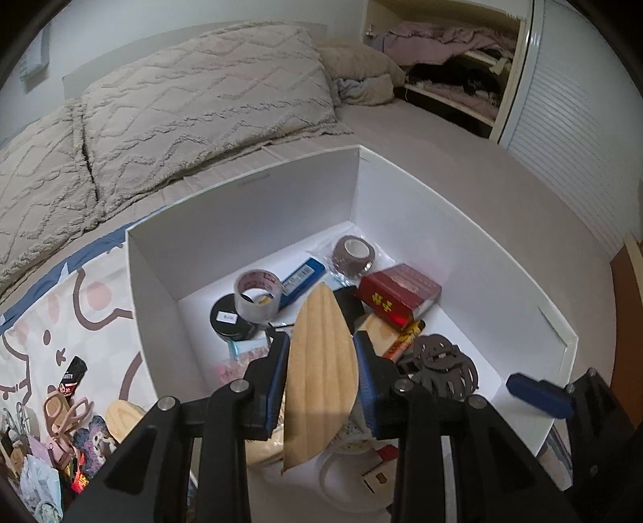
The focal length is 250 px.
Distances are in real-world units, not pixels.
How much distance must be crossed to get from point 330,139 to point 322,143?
3.9cm

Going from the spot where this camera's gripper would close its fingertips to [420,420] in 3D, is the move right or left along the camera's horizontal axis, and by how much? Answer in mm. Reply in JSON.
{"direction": "right", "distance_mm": 29}

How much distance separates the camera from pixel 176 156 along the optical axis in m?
0.416

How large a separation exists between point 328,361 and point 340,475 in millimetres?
149

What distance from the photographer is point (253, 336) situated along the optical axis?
22.7 centimetres

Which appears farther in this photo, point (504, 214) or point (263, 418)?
point (504, 214)

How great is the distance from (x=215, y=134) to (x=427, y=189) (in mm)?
467

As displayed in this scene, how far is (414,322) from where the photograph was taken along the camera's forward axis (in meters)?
0.208

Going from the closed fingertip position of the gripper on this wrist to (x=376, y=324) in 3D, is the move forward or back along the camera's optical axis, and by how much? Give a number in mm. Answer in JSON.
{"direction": "forward", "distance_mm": 93}

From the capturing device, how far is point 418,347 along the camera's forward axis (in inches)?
7.43

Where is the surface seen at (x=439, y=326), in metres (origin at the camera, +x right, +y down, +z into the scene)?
(0.135, 0.055, 0.251)

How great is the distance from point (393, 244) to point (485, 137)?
88.4 cm

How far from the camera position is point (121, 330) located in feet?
0.721

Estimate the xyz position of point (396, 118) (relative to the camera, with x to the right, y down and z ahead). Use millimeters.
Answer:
(273, -562, 718)

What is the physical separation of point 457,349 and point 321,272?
16.3 cm

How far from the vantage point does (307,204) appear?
0.907ft

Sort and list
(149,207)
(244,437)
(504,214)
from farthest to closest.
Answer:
(504,214) > (149,207) > (244,437)

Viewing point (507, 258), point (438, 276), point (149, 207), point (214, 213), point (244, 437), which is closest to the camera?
point (244, 437)

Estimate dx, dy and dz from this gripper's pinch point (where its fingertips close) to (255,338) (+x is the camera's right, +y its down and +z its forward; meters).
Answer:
(-0.061, 0.024, 0.097)

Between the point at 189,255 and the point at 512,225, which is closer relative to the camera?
the point at 189,255

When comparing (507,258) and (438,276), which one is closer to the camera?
(507,258)

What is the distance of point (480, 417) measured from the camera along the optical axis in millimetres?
54

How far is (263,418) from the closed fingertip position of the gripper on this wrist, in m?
0.068

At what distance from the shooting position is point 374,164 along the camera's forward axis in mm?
252

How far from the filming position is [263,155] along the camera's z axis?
0.495 meters

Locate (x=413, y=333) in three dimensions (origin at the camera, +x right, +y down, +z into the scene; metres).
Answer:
(0.081, 0.048, 0.197)

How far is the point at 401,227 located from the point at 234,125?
448 millimetres
